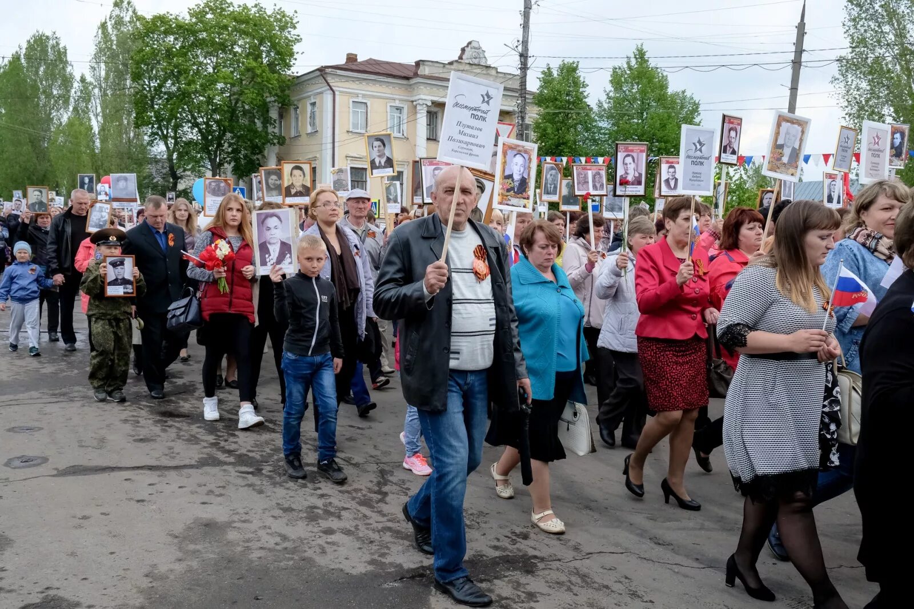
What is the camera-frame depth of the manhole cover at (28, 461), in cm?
579.7
